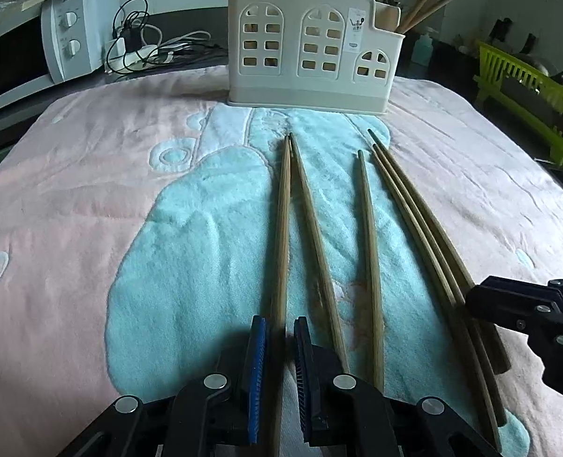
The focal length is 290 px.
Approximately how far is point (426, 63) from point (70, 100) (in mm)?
1069

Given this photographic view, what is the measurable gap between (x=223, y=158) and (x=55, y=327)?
0.553 ft

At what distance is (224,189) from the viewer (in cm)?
19.3

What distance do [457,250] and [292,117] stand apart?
0.20 m

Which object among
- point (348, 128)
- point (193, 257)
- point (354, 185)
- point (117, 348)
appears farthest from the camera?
point (348, 128)

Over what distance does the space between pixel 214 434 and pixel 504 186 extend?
1.105 feet

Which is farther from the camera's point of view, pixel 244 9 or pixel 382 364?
pixel 244 9

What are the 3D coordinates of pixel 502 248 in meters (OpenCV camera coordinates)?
(0.173, 0.012, 0.178)

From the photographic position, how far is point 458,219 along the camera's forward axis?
19.4 centimetres

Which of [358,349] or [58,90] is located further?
[58,90]

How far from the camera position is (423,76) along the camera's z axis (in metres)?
0.68

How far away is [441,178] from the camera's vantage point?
23.1cm

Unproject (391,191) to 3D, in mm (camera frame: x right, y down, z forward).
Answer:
(82, -29, 206)

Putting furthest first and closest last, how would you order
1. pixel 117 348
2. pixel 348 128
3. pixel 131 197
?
1. pixel 348 128
2. pixel 131 197
3. pixel 117 348

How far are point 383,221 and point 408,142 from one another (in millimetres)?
143

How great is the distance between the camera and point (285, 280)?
144mm

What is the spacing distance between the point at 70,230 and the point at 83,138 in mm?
152

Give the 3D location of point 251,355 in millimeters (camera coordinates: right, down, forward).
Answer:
(-10, 40, 85)

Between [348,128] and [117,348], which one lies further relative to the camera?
[348,128]

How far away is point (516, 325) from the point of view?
3.90 inches

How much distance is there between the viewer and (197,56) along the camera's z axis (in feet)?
1.89

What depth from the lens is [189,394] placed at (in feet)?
0.21

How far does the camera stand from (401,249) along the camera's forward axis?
16.7 cm
